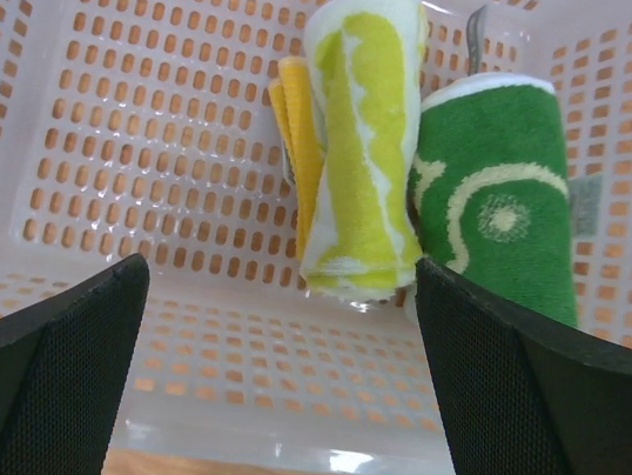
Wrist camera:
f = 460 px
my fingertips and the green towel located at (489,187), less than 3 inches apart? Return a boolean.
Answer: false
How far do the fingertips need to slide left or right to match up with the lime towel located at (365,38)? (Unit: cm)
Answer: right 3.6 centimeters
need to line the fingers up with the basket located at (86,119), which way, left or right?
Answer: left
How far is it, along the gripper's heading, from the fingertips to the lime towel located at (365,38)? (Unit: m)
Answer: 0.105 meters
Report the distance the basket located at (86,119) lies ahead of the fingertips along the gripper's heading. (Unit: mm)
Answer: 107 millimeters
